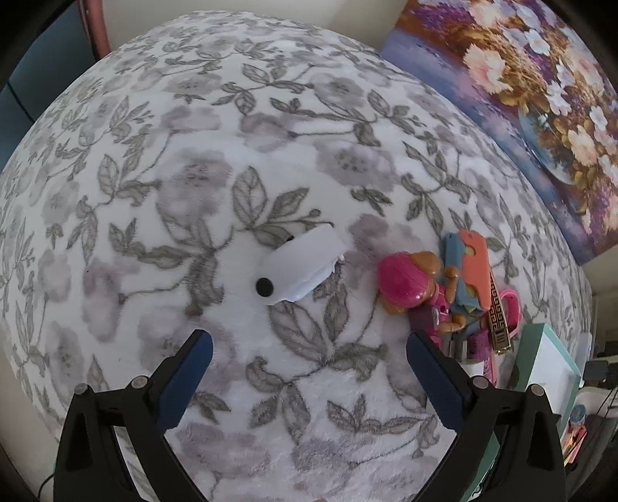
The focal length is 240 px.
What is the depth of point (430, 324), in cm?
14.1
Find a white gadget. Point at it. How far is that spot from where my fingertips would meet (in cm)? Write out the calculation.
Where the fingertips would meet: pixel (307, 327), depth ≈ 13.1 cm
White gadget: pixel (299, 267), depth ≈ 11.3 cm
Forward = object depth - fingertip depth = 11.3 - 13.1 = -1.8 cm
Right of the fingertips ≈ -0.4 cm
Down from the fingertips ≈ -3.4 cm
Distance = √(forward² + right² + down²) = √((-1.8)² + (-0.4)² + (-3.4)²) = 3.9 cm
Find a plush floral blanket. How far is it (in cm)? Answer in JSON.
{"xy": [240, 162], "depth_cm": 16.9}
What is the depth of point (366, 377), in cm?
14.9
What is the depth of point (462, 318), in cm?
14.5
